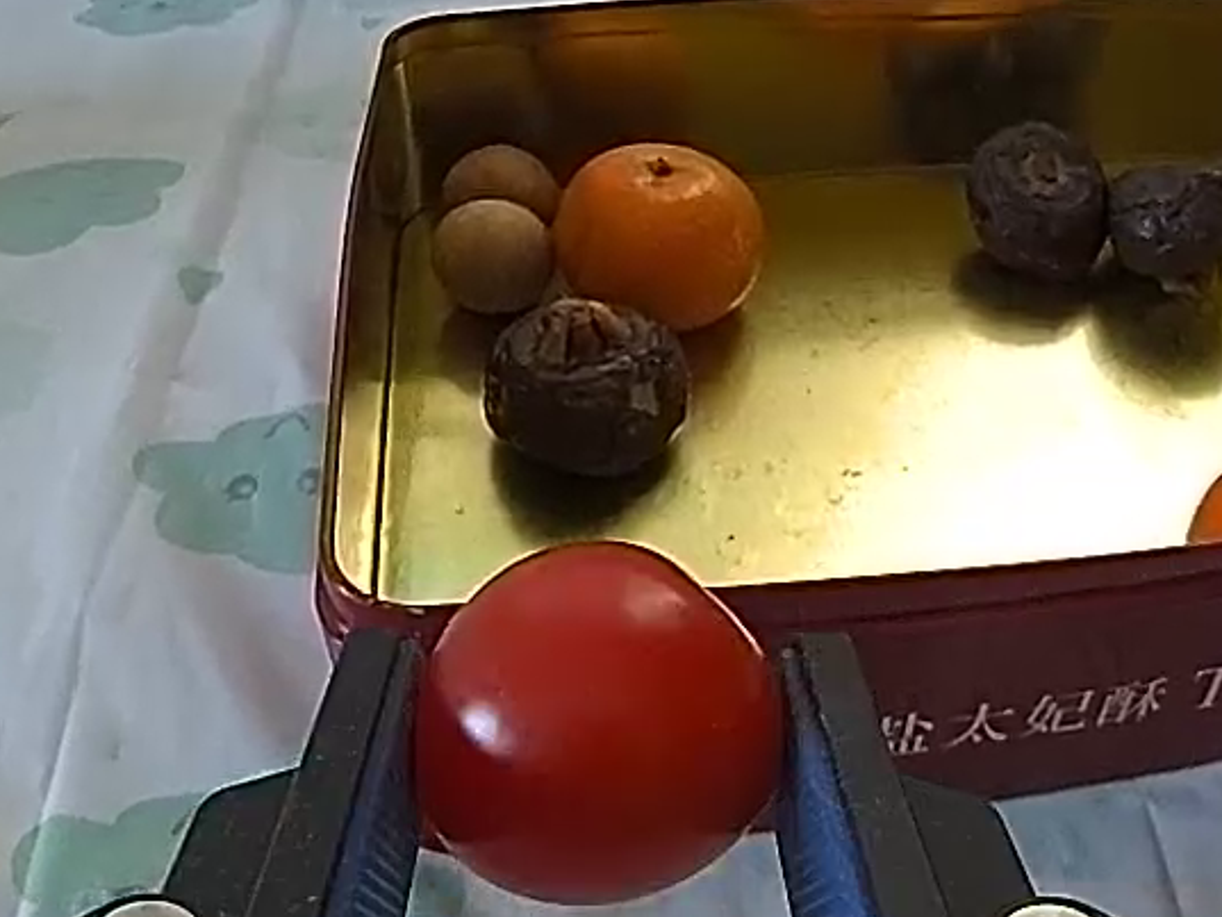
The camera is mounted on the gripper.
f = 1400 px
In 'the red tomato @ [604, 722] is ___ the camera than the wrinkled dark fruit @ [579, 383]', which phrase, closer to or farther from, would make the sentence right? closer to
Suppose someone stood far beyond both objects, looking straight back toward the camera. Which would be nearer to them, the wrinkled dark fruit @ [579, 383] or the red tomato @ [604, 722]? the wrinkled dark fruit
